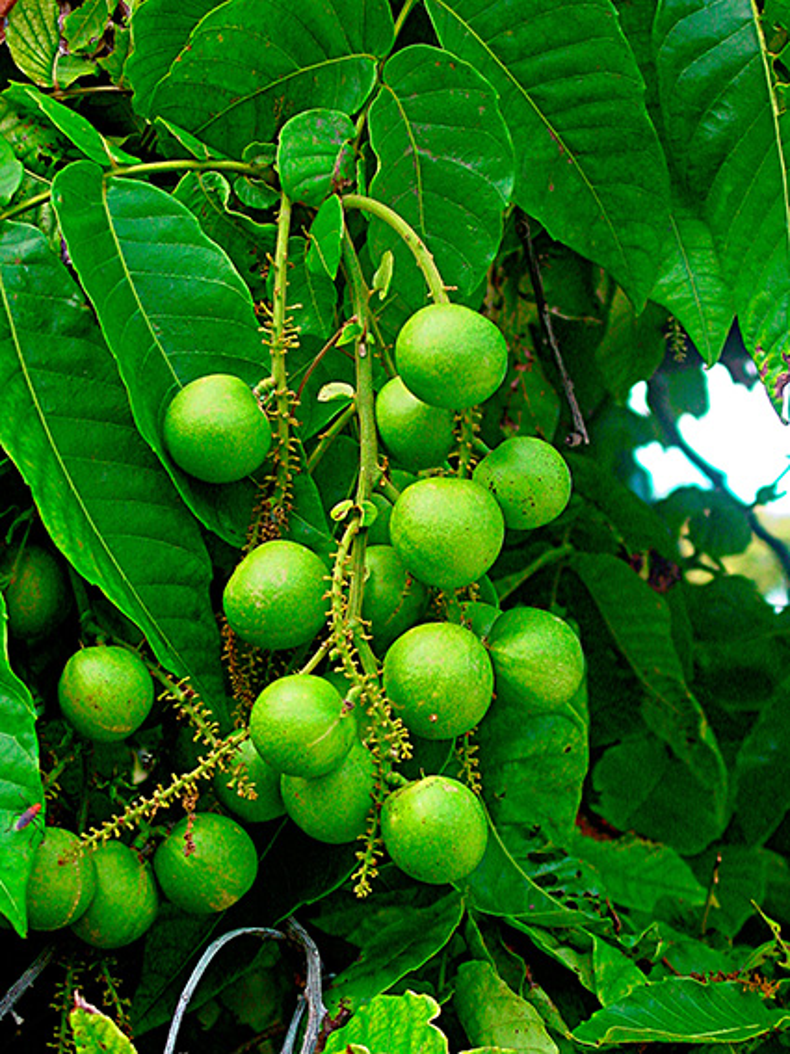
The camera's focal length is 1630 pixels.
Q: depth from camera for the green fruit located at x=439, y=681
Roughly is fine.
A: roughly 46cm
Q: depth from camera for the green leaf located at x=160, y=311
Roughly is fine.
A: roughly 50cm
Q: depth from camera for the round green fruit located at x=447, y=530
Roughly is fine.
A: roughly 46cm
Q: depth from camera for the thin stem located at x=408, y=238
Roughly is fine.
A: roughly 49cm
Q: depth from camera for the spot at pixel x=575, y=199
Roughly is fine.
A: roughly 56cm
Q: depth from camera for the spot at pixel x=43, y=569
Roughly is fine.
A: roughly 52cm
